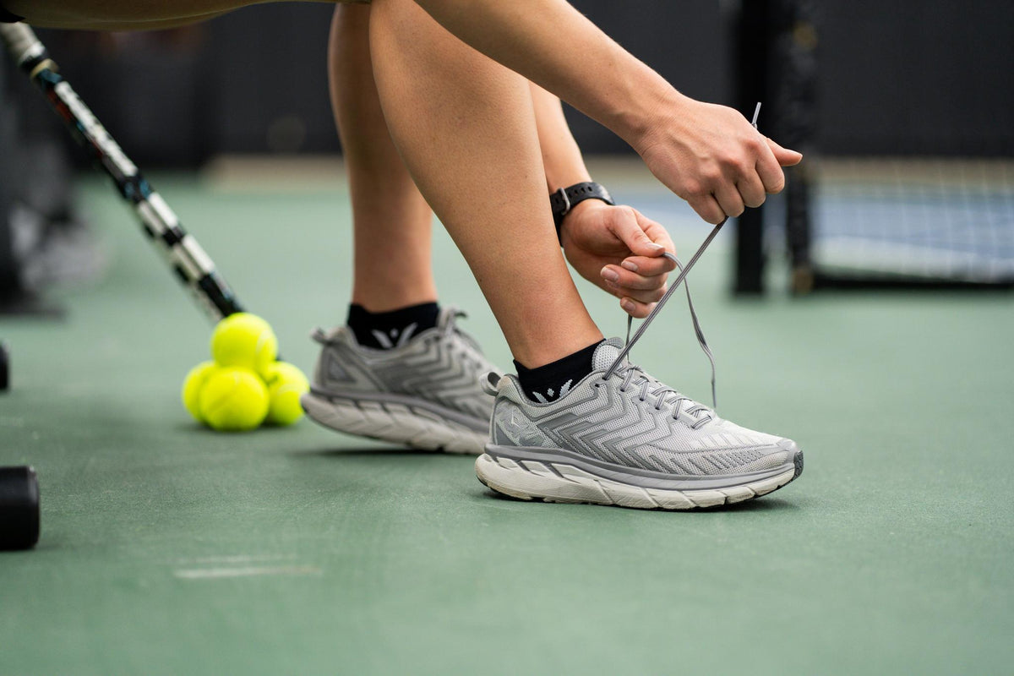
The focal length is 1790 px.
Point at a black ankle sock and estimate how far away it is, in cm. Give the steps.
Pixel: (391, 324)
Edges: (349, 328), (438, 318)
Span in the image = √((438 - 349)² + (328 - 318)²) = 90 px
True span ≈ 8.8 cm
Depth = focal length × true span / span in the image = 1790 × 8.8 / 90 = 175.0 cm
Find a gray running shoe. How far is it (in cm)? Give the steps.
Pixel: (628, 445)
Edges: (491, 430), (801, 463)
Span in the image = √((801 - 491)² + (463 - 430)²) = 312 px
True span ≈ 26.0 cm
Depth = focal length × true span / span in the image = 1790 × 26.0 / 312 = 149.2 cm
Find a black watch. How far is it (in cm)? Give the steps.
Pixel: (574, 198)
Edges: (553, 211), (602, 187)
Span in the image = √((602 - 553)² + (211 - 187)²) = 55 px
True span ≈ 4.9 cm
Depth = focal length × true span / span in the image = 1790 × 4.9 / 55 = 159.5 cm
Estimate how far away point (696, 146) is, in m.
1.337
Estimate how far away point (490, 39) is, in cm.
134.9
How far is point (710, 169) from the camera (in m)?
1.335
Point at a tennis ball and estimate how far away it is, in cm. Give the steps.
Pixel: (233, 400)
Edges: (201, 393), (267, 406)
Span in the image = √((267 - 201)² + (406 - 393)²) = 67 px
True span ≈ 7.0 cm
Depth = focal length × true span / span in the image = 1790 × 7.0 / 67 = 187.0 cm
